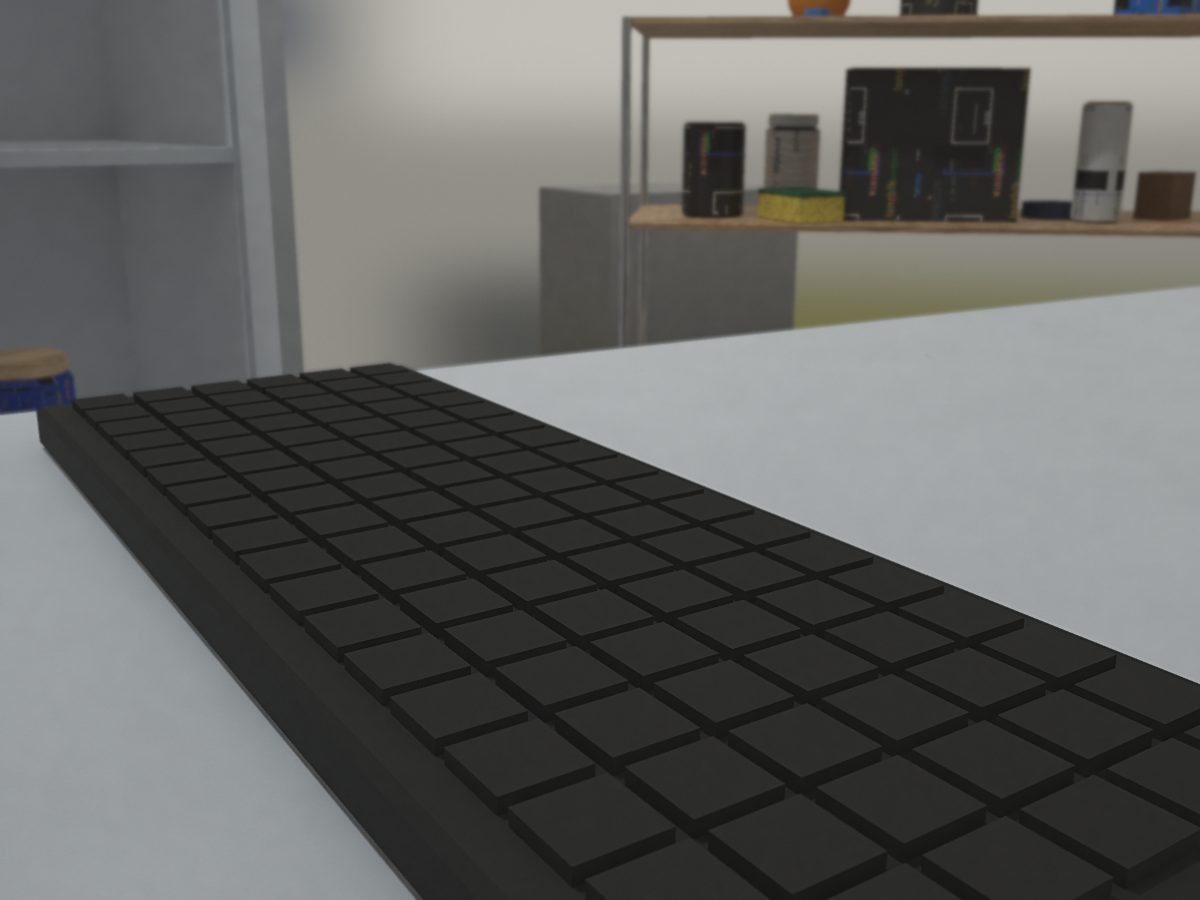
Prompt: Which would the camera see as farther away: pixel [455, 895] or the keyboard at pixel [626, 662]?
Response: For pixel [455, 895] versus the keyboard at pixel [626, 662], the deeper object is the keyboard at pixel [626, 662].

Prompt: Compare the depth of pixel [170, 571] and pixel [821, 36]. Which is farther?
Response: Between pixel [170, 571] and pixel [821, 36], the more distant from the lens is pixel [821, 36].

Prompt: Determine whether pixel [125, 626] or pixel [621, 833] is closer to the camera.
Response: Of pixel [125, 626] and pixel [621, 833], the shallower in depth is pixel [621, 833].

